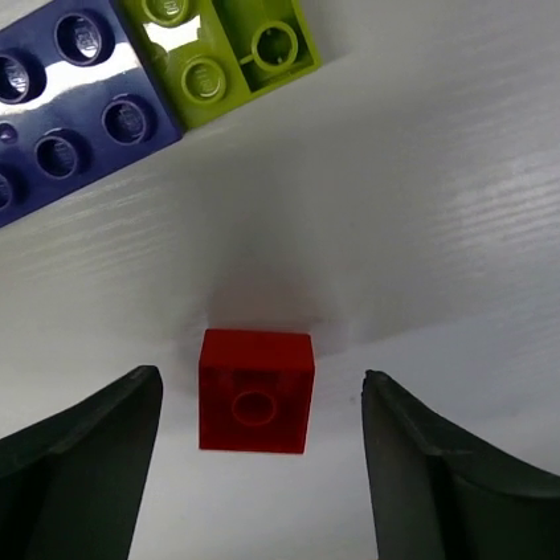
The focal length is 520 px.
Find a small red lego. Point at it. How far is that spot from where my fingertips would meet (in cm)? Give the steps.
Where the fingertips would meet: at (254, 380), depth ≈ 14.9 cm
Small red lego: at (257, 391), depth ≈ 14.5 cm
Forward = object depth - fingertip depth = 14.5 - 14.9 = -0.4 cm
Right of the fingertips ≈ 0.1 cm
Down from the fingertips ≈ 0.2 cm
Straight-line distance = sqrt(forward^2 + right^2 + down^2) = sqrt((-0.4)^2 + 0.1^2 + 0.2^2) = 0.5 cm
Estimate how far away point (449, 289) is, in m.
0.153
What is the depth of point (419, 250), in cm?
14.7
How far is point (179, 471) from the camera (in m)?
0.188
